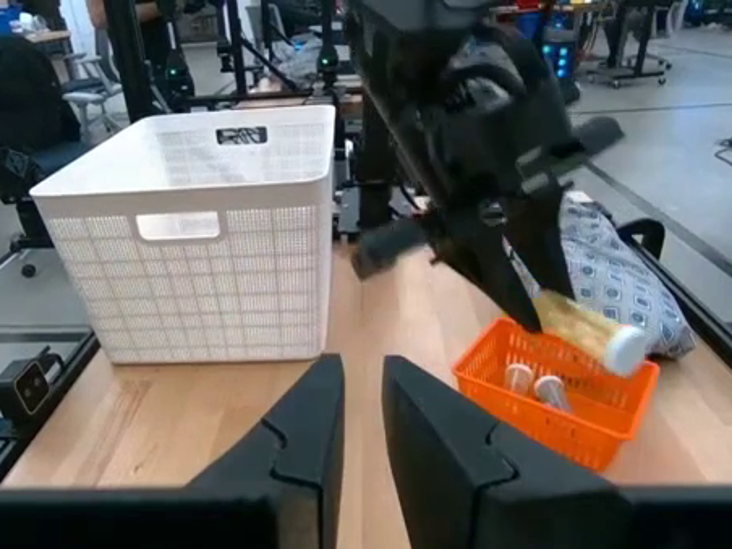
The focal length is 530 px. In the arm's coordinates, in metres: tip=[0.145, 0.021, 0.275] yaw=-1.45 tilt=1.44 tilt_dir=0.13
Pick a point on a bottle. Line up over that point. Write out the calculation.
Bottle: pixel (587, 331)
Spot straight below the gripper: below the picture
Offset right in the picture ≈ 0.136 m
Offset up in the picture ≈ 0.165 m
Picture right, in the arm's axes = (cos(yaw), sin(yaw)) = (cos(-1.45), sin(-1.45)) = (0.121, -0.993)
Picture up, in the arm's axes = (-sin(yaw), cos(yaw)) = (0.993, 0.121)
Move = offset right × picture right + offset up × picture up = 0.136 × (0.121, -0.993) + 0.165 × (0.993, 0.121) = (0.180, -0.115) m
Target = tip + move = (0.145, 0.021) + (0.180, -0.115) = (0.325, -0.094) m
Length of the move = √(0.180² + (-0.115)²) = 0.214 m
Already lined up (within 0.02 m)? 0.214 ≥ 0.02, so no
